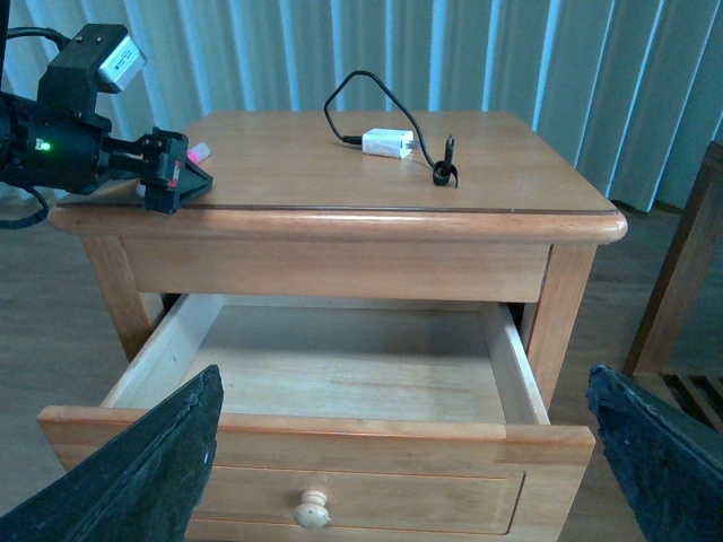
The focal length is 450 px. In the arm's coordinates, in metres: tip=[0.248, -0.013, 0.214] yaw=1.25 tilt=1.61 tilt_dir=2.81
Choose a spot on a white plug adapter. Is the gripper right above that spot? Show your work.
White plug adapter: at (386, 142)
Going straight down, the gripper lands: below the picture
Gap right in the picture ≈ 0.018 m
Gap up in the picture ≈ 0.408 m
Picture right, in the arm's axes = (cos(yaw), sin(yaw)) = (cos(1.25), sin(1.25)) = (0.315, 0.949)
Picture up, in the arm's axes = (-sin(yaw), cos(yaw)) = (-0.949, 0.315)
Move = gap right × picture right + gap up × picture up = 0.018 × (0.315, 0.949) + 0.408 × (-0.949, 0.315) = (-0.382, 0.146) m
New position = tip + move = (0.248, -0.013) + (-0.382, 0.146) = (-0.134, 0.133) m
Length of the move = √((-0.382)² + 0.146²) = 0.409 m
Lined up (within 0.02 m)? 0.409 ≥ 0.02, so no
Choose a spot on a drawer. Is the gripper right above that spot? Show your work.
Drawer: at (295, 434)
Going straight down, the gripper lands: below the picture
Gap right in the picture ≈ -0.056 m
Gap up in the picture ≈ 0.130 m
Picture right, in the arm's axes = (cos(yaw), sin(yaw)) = (cos(1.25), sin(1.25)) = (0.315, 0.949)
Picture up, in the arm's axes = (-sin(yaw), cos(yaw)) = (-0.949, 0.315)
Move = gap right × picture right + gap up × picture up = -0.056 × (0.315, 0.949) + 0.130 × (-0.949, 0.315) = (-0.141, -0.012) m
New position = tip + move = (0.248, -0.013) + (-0.141, -0.012) = (0.107, -0.025) m
Length of the move = √((-0.141)² + (-0.012)²) = 0.142 m
Lined up (within 0.02 m)? 0.142 ≥ 0.02, so no
